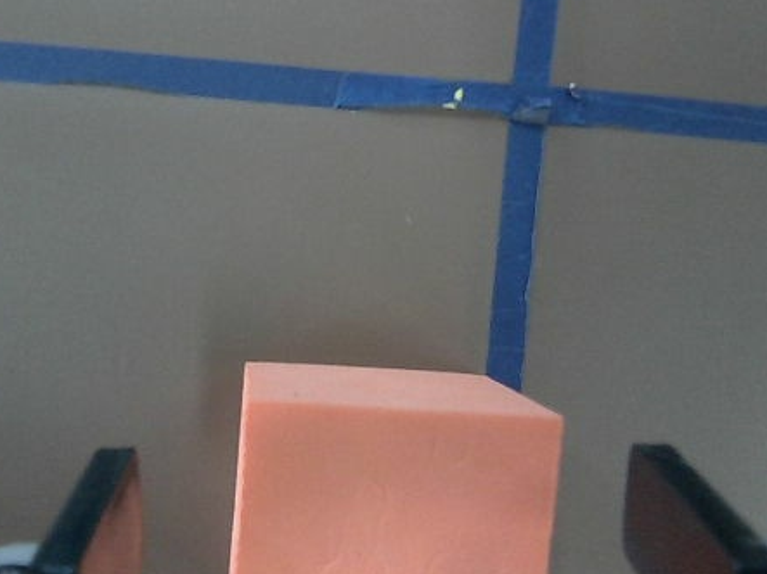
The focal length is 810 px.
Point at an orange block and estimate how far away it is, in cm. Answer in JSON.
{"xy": [395, 491], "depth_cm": 15.1}
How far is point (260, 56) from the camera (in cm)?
20.8
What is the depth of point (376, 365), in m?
0.211
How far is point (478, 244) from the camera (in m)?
0.212
